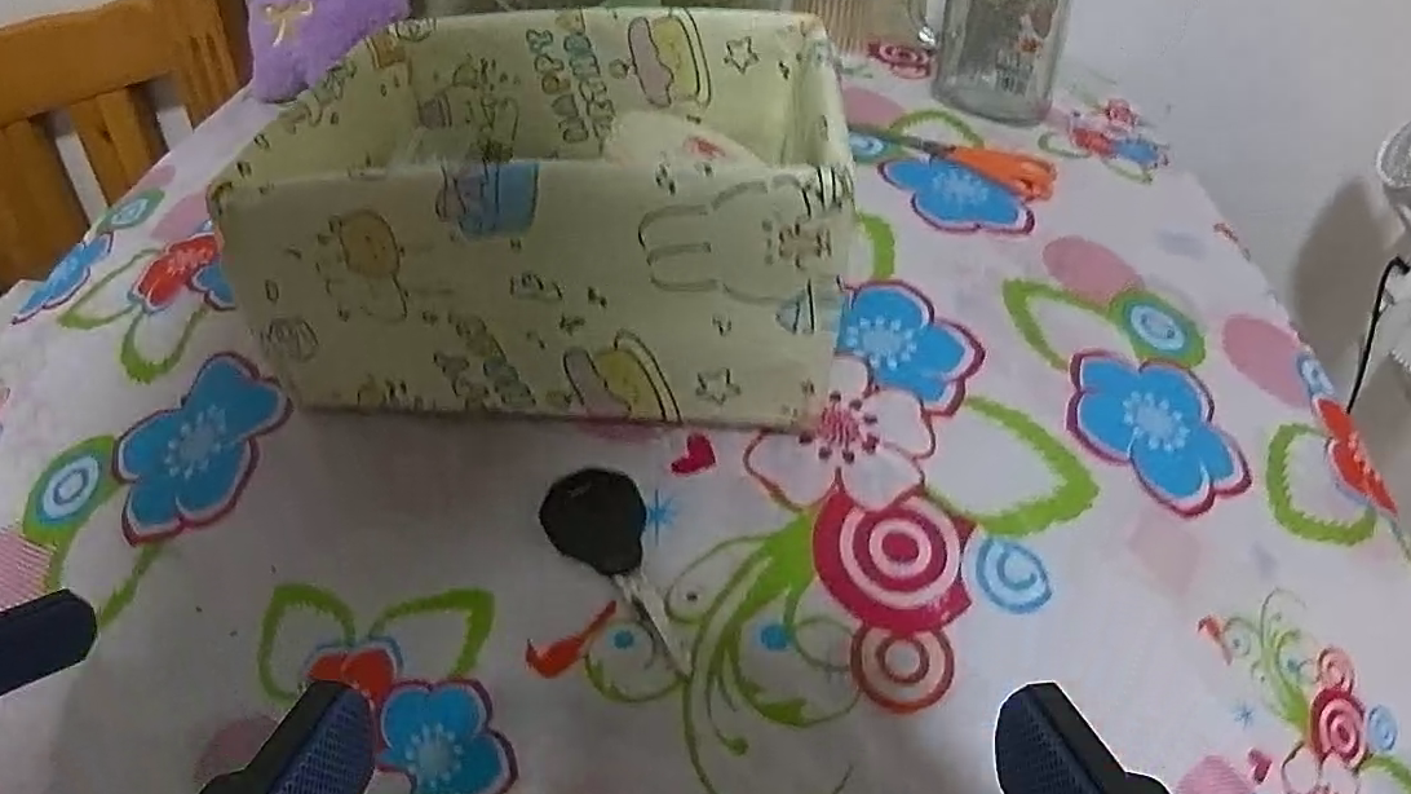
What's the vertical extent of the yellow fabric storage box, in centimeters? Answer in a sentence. Its top is 9.9 cm up.
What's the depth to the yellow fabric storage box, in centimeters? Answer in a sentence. I'd estimate 20.1 cm.
